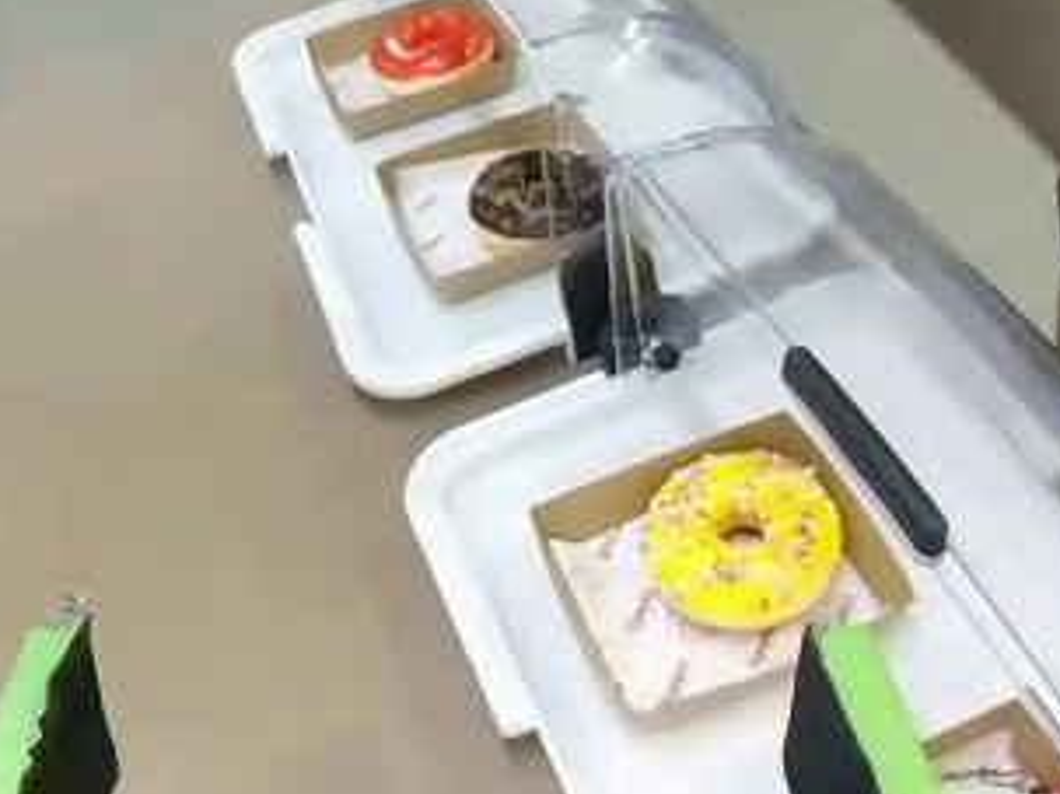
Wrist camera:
The yellow donut @ (743, 526) width? Reply in plain English. It's about 93mm across.
What's the camera's distance to the chocolate donut @ (540, 194)? Reply in plain English. About 782mm from the camera.
Tell me the distance from the viewpoint to the yellow donut @ (743, 526). Reply in plain English. I'd say 594mm.
